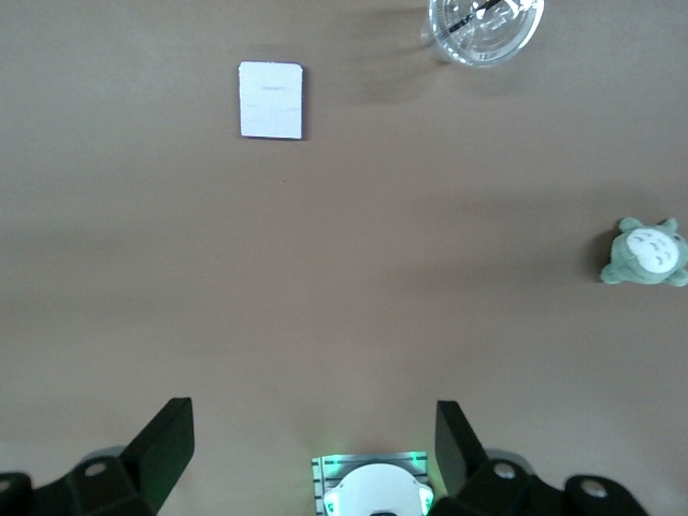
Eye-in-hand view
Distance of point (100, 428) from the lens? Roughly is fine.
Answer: approx. 67 cm
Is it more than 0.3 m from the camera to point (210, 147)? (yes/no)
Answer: yes
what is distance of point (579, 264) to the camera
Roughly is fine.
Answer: approx. 59 cm
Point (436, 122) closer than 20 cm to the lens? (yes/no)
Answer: no
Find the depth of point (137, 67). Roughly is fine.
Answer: approx. 49 cm
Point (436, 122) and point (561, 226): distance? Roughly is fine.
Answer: approx. 23 cm
